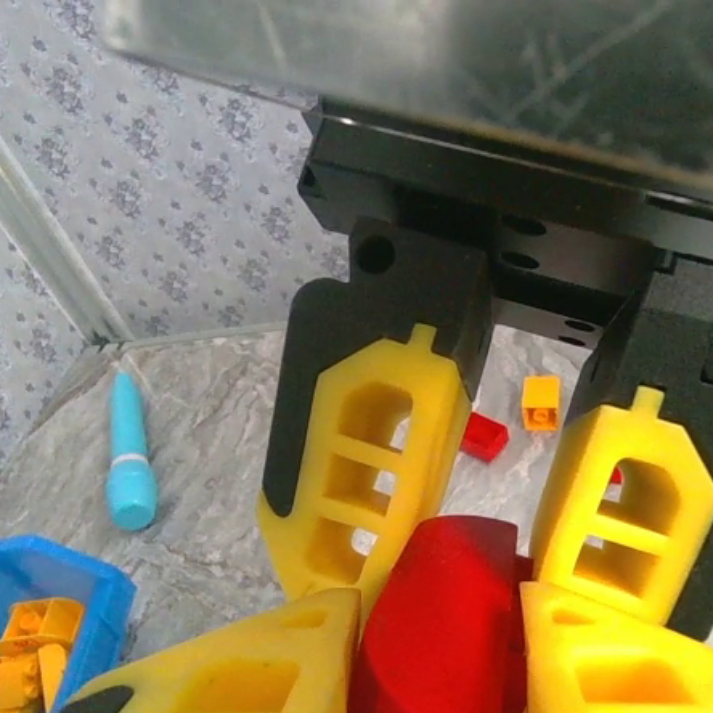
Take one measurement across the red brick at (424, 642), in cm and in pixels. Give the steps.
Real size: about 1.9 cm
Edges: (362, 642), (523, 644)
Size in pixels = sqrt((523 - 362)^2 + (644 - 642)^2) = 161 px
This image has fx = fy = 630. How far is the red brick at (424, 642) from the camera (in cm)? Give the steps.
Depth = focal length * real size / size in pixels = 630 * 1.9 / 161 = 7.4 cm
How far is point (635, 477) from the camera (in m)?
0.100
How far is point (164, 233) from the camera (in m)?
0.789
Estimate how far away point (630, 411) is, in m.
0.087
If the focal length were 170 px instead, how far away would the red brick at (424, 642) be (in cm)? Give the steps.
Depth = focal length * real size / size in pixels = 170 * 1.9 / 161 = 2.0 cm
